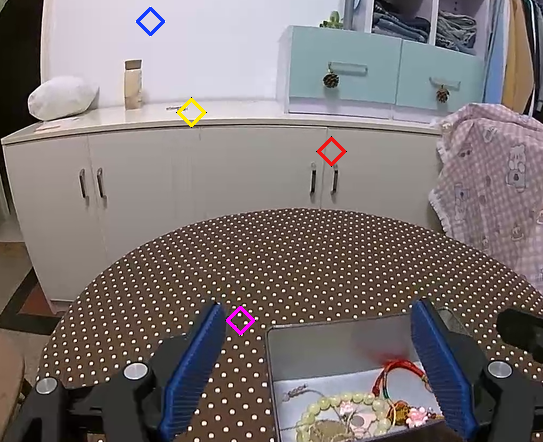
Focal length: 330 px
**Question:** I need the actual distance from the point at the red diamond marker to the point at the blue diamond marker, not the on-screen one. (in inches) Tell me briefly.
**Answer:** About 37.3 in.

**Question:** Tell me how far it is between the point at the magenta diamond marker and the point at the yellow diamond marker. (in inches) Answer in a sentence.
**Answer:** My estimate is 35.3 in.

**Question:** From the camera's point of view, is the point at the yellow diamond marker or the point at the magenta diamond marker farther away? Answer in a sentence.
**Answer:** The more distant is the point at the yellow diamond marker.

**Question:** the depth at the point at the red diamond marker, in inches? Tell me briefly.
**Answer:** Maybe 38.7 in.

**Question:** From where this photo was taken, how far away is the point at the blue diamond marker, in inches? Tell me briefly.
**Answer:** Close to 44.8 in.

